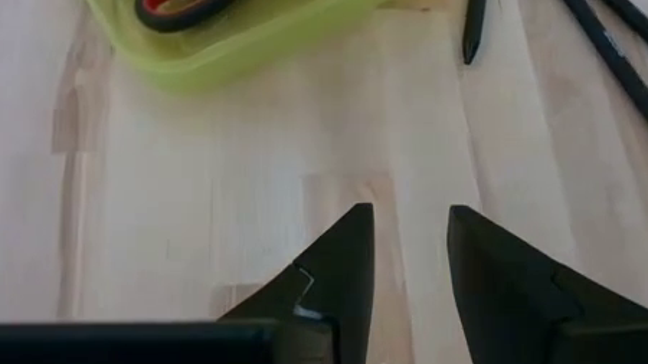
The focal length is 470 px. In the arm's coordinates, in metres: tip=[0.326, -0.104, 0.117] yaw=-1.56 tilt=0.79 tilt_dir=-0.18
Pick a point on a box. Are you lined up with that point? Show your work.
Box: pixel (265, 23)
Where the gripper would land if it went straight down: (346, 285)
Offset right in the picture ≈ -0.047 m
Offset up in the picture ≈ 0.129 m
Picture right, in the arm's axes = (cos(yaw), sin(yaw)) = (cos(-1.56), sin(-1.56)) = (0.011, -1.000)
Picture up, in the arm's axes = (-sin(yaw), cos(yaw)) = (1.000, 0.011)
Move = offset right * picture right + offset up * picture up = -0.047 * (0.011, -1.000) + 0.129 * (1.000, 0.011) = (0.128, 0.048) m
Goal = tip + move = (0.326, -0.104) + (0.128, 0.048) = (0.454, -0.056) m
Distance to move = sqrt(0.128^2 + 0.048^2) = 0.137 m
Lined up (within 0.02 m)? 0.137 >= 0.02, so no
